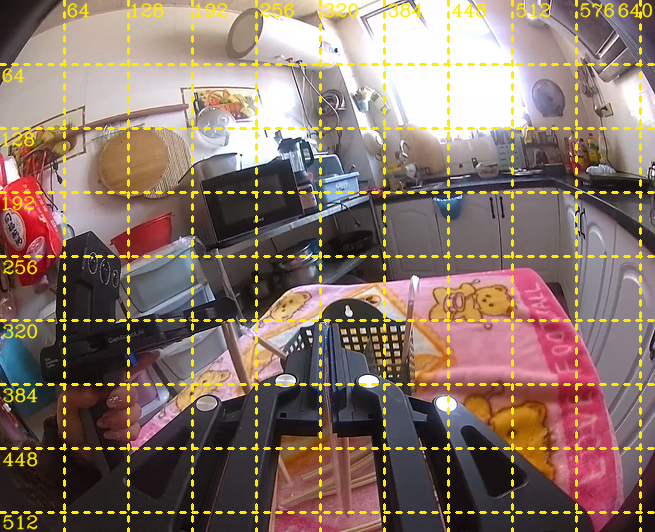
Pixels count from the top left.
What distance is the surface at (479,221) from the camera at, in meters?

1.28

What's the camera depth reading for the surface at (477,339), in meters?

0.39

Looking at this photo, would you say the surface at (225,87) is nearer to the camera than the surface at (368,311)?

no

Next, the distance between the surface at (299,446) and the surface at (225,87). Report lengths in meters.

1.80

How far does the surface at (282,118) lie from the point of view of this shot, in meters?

1.57

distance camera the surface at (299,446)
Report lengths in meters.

0.29

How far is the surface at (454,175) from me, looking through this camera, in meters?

1.74

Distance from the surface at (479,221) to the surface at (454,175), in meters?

0.66

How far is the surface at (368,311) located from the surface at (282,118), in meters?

1.73

